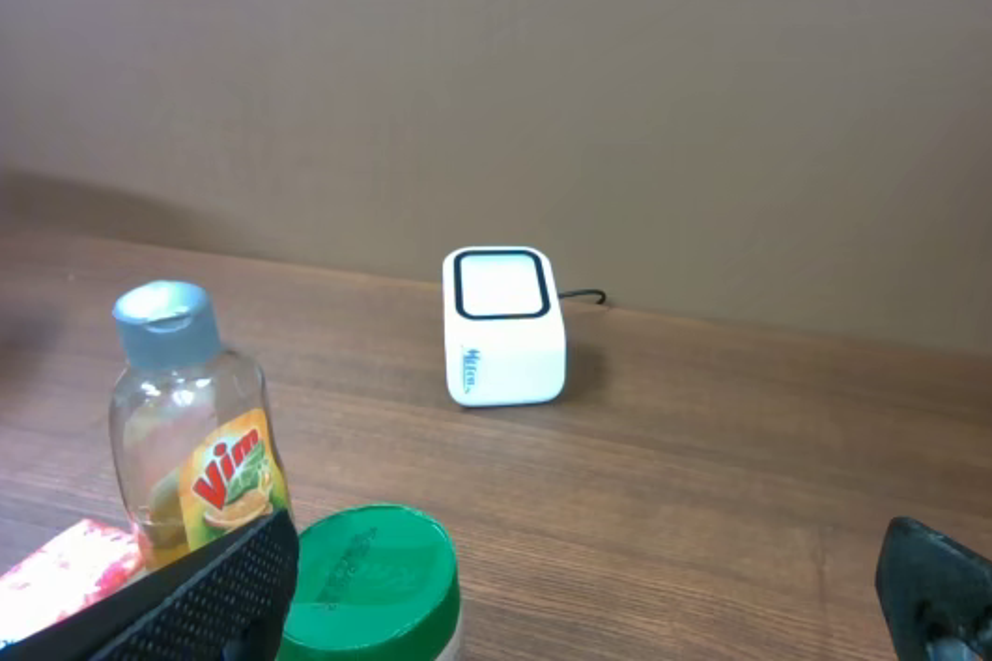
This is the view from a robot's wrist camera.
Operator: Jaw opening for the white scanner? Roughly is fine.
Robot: about 0.09 metres
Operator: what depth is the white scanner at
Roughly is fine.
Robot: about 0.45 metres
